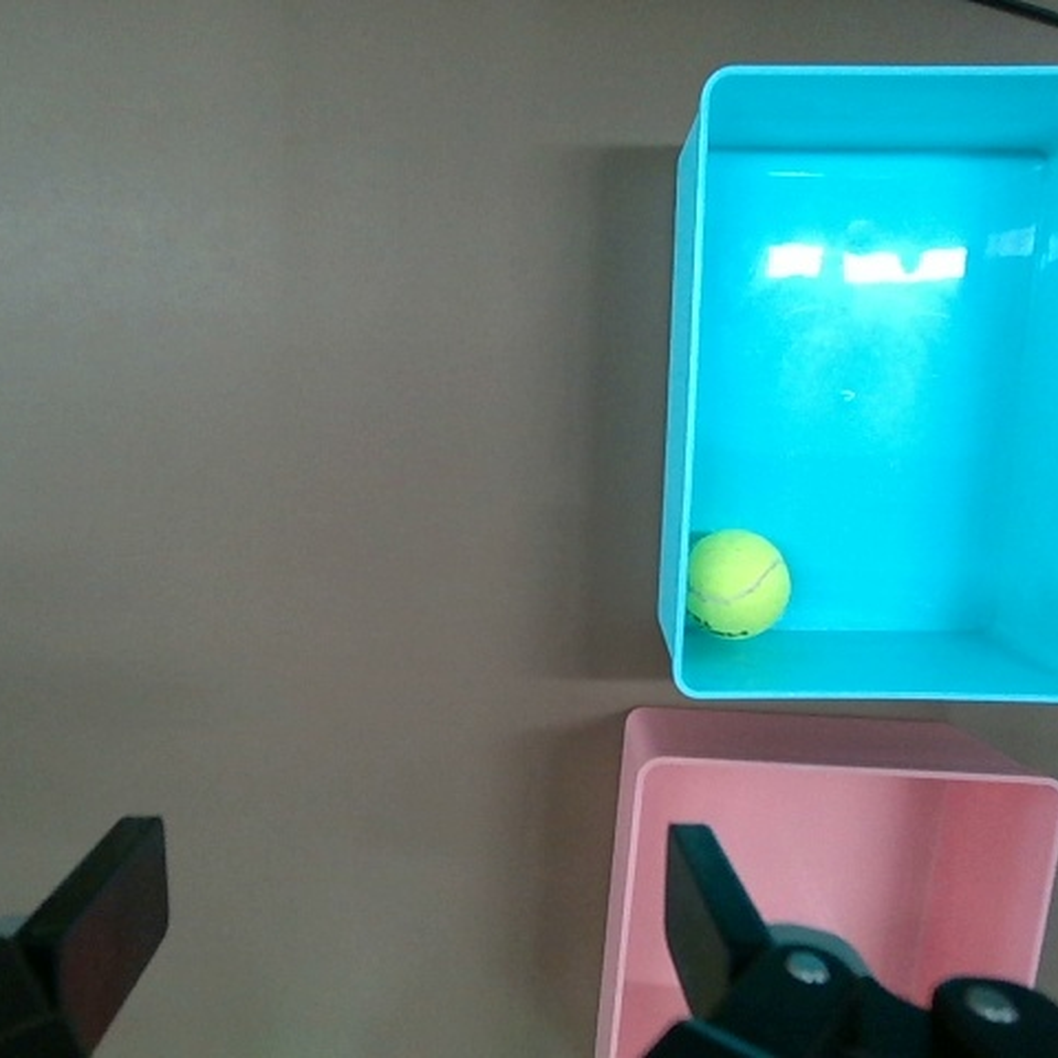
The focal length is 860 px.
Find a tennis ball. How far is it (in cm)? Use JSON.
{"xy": [741, 585], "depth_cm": 50.0}
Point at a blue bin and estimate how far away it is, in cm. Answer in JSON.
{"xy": [926, 254], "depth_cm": 51.7}
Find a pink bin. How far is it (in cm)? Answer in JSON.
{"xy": [893, 836], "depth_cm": 57.8}
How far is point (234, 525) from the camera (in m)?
0.552
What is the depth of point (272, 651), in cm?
56.6
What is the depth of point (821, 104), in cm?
45.3
